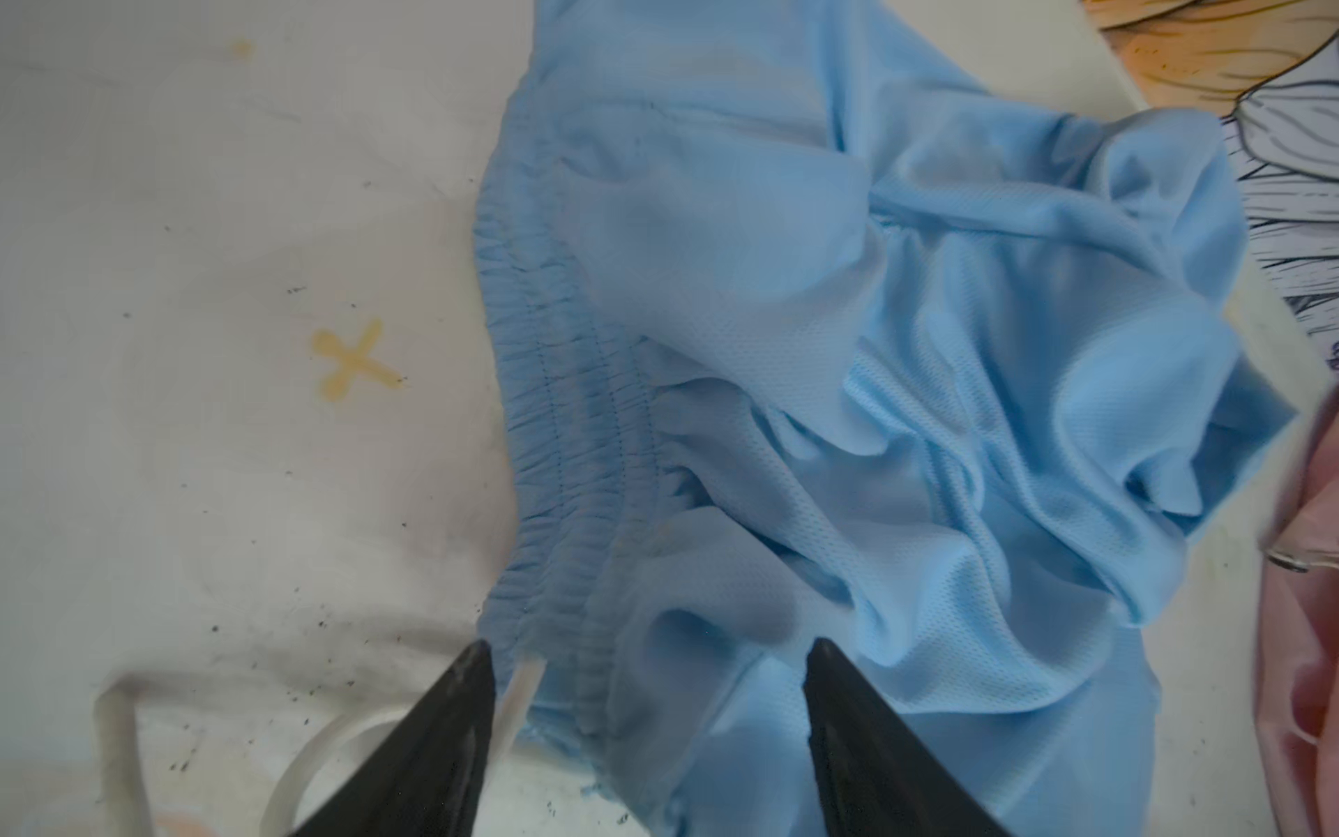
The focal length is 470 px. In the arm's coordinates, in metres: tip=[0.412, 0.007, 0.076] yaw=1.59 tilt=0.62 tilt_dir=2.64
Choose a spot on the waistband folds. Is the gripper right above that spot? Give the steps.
Waistband folds: at (579, 508)
Spot straight below the gripper: (586, 582)
Error right in the picture ≈ -0.005 m
Error up in the picture ≈ 0.026 m
Picture right, in the arm's axes = (cos(yaw), sin(yaw)) = (cos(1.59), sin(1.59)) = (-0.019, 1.000)
Picture up, in the arm's axes = (-sin(yaw), cos(yaw)) = (-1.000, -0.019)
Move = error right × picture right + error up × picture up = -0.005 × (-0.019, 1.000) + 0.026 × (-1.000, -0.019) = (-0.026, -0.005) m
Goal = tip + move = (0.412, 0.007) + (-0.026, -0.005) = (0.386, 0.002) m
Length of the move = √((-0.026)² + (-0.005)²) = 0.026 m
Lined up (within 0.02 m)? 0.026 ≥ 0.02, so no
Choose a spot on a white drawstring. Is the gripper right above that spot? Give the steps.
White drawstring: at (116, 724)
Spot straight below the gripper: (586, 582)
Error right in the picture ≈ -0.114 m
Error up in the picture ≈ -0.019 m
Picture right, in the arm's axes = (cos(yaw), sin(yaw)) = (cos(1.59), sin(1.59)) = (-0.019, 1.000)
Picture up, in the arm's axes = (-sin(yaw), cos(yaw)) = (-1.000, -0.019)
Move = error right × picture right + error up × picture up = -0.114 × (-0.019, 1.000) + (-0.019) × (-1.000, -0.019) = (0.021, -0.114) m
Goal = tip + move = (0.412, 0.007) + (0.021, -0.114) = (0.433, -0.107) m
Length of the move = √(0.021² + (-0.114)²) = 0.116 m
Lined up (within 0.02 m)? 0.116 ≥ 0.02, so no
